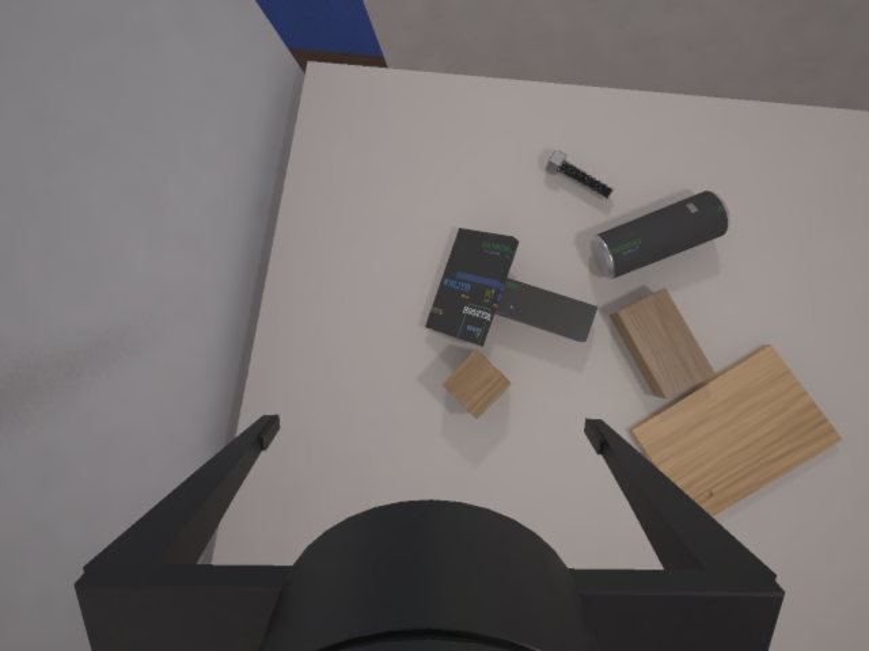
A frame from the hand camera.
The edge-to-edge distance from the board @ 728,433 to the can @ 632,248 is 12.9 cm.
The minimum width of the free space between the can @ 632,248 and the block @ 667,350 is 3.0 cm.
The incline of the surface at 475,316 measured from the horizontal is 27°.
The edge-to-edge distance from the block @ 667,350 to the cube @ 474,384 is 13.7 cm.
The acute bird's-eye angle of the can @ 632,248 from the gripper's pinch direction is 22°.
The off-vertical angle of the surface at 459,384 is 90°.
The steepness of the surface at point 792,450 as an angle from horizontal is 0°.
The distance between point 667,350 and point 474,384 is 20.8 cm.
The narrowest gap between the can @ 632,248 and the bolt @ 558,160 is 3.8 cm.
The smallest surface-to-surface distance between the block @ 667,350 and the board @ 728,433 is 1.0 cm.
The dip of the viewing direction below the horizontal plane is 81°.
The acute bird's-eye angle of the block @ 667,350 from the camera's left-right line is 63°.
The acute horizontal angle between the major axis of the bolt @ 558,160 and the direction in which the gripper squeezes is 33°.
